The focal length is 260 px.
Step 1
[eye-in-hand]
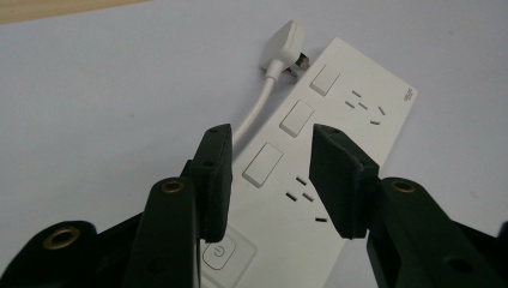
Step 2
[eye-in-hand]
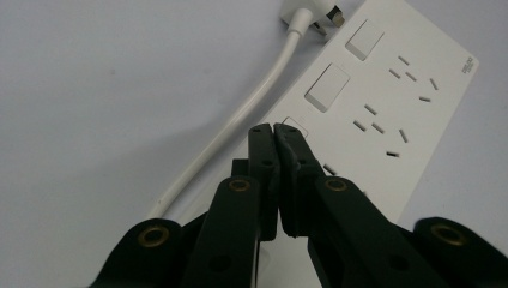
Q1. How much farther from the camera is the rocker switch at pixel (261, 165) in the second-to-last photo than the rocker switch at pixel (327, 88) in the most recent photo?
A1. 1 inch

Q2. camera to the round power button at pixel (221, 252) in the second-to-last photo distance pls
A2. 6 inches

